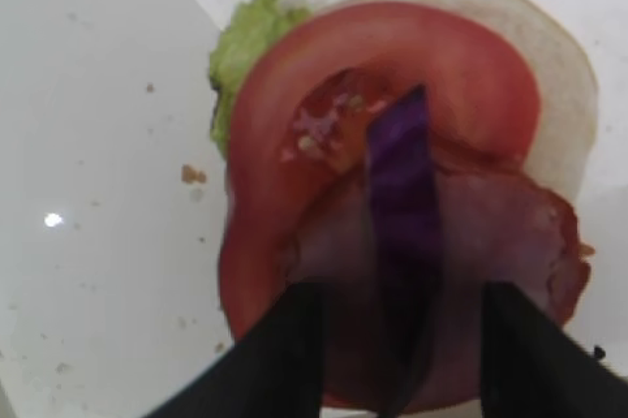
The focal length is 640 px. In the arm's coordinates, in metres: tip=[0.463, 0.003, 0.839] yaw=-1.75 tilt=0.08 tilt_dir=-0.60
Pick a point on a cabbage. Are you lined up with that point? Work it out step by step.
Cabbage: at (400, 227)
Where the gripper would land: (402, 314)
Offset right in the picture ≈ 0.000 m
Offset up in the picture ≈ 0.019 m
Picture right, in the arm's axes = (cos(yaw), sin(yaw)) = (cos(-1.75), sin(-1.75)) = (-0.178, -0.984)
Picture up, in the arm's axes = (-sin(yaw), cos(yaw)) = (0.984, -0.178)
Move = offset right × picture right + offset up × picture up = 0.000 × (-0.178, -0.984) + 0.019 × (0.984, -0.178) = (0.019, -0.003) m
Goal = tip + move = (0.463, 0.003) + (0.019, -0.003) = (0.482, 0.000) m
Distance to move = √(0.019² + (-0.003)²) = 0.019 m
Lined up (within 0.02 m)? 0.019 < 0.02, so yes
